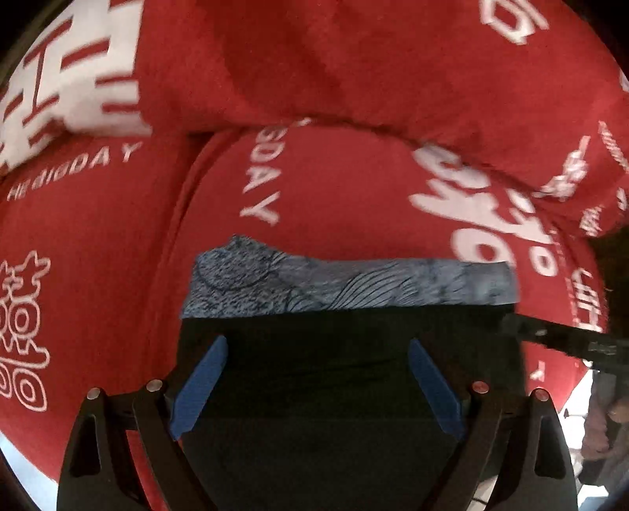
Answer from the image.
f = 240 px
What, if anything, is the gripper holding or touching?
It seems to be at a dark piece of fabric with a patterned grey-blue edge, though a firm grip isn't clear.
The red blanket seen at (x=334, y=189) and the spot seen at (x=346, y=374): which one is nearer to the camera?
That's the spot seen at (x=346, y=374).
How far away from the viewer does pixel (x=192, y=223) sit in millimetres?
About 205 mm.
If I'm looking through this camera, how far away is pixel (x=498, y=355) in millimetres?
Pixel (x=498, y=355) sits about 133 mm away.
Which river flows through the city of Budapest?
The Danube
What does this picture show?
A black gripper with blue pads reaches toward a dark cloth with a patterned grey-blue band, lying on red fabric printed with white lettering and designs, with another gripper-like tool and part of a hand at the right.
